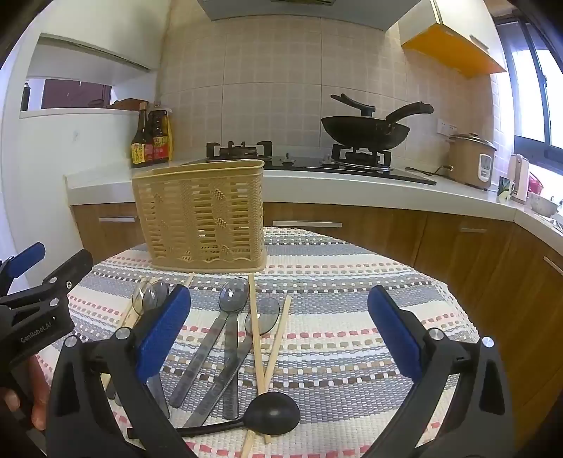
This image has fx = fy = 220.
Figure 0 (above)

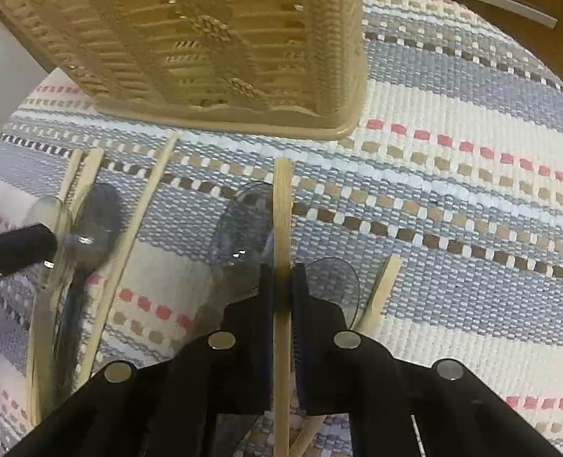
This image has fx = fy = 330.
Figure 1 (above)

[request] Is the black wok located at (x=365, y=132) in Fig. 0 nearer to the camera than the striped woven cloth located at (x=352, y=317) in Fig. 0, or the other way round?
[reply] The striped woven cloth
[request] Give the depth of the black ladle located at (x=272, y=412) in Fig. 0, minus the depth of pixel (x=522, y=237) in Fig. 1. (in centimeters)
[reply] -3.4 centimeters
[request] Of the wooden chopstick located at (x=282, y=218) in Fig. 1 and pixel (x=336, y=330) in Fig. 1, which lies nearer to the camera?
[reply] Pixel (x=336, y=330) in Fig. 1
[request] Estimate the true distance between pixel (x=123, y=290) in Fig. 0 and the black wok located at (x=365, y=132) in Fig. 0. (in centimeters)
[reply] 68.1 centimeters
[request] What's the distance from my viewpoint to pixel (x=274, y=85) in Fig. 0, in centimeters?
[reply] 82.2 centimeters
